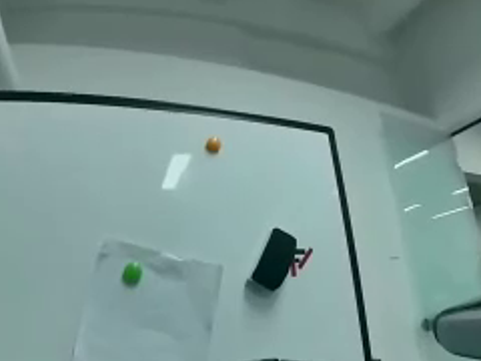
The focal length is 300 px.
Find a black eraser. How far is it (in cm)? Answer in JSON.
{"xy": [277, 259], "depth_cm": 55.8}
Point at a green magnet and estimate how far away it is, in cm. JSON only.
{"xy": [133, 275], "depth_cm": 45.9}
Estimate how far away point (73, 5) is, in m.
1.289
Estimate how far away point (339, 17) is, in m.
2.340
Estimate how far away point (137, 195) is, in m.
0.497
